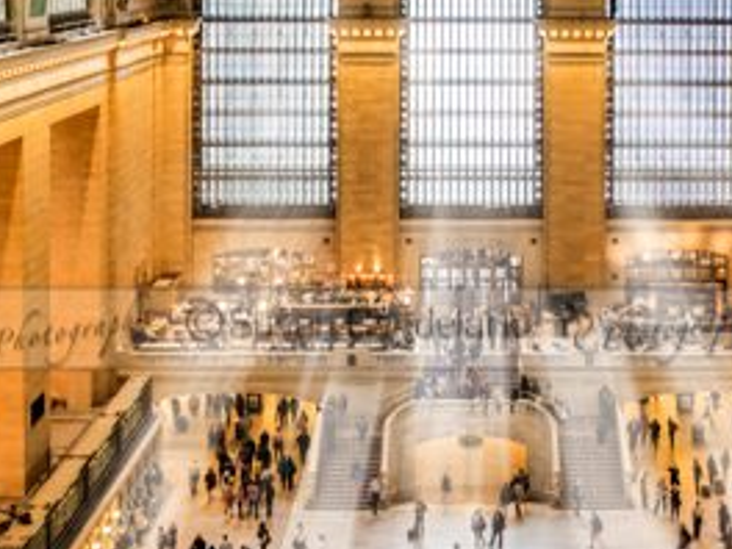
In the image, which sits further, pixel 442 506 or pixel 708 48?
pixel 708 48

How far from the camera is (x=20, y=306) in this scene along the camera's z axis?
31.0 m

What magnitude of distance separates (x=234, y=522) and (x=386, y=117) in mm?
14772

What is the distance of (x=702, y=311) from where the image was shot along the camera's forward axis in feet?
149

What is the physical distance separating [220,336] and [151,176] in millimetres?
5924

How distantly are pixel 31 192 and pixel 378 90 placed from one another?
17253 millimetres

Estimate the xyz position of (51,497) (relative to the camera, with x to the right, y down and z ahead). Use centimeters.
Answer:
(-523, 372, 2974)

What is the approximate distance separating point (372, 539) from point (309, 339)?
794 centimetres

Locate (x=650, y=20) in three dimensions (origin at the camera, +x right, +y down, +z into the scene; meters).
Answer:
(7.59, -6.78, 47.27)

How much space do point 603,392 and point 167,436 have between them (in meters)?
10.4

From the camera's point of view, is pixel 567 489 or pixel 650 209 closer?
pixel 567 489

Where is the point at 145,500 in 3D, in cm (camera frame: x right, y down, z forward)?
(-460, 473, 3725)

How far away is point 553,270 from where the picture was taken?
1877 inches

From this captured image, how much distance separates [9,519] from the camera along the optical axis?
92.5 feet

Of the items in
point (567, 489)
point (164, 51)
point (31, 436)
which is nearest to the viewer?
point (31, 436)

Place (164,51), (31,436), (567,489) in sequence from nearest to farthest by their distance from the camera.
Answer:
(31,436)
(567,489)
(164,51)

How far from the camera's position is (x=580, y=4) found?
153 feet

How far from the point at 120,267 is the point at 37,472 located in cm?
1101

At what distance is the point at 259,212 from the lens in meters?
48.4

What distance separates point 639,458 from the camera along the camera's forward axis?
40493 millimetres

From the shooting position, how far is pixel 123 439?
36.1 metres

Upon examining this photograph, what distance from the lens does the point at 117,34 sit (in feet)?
131

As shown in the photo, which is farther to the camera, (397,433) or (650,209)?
(650,209)
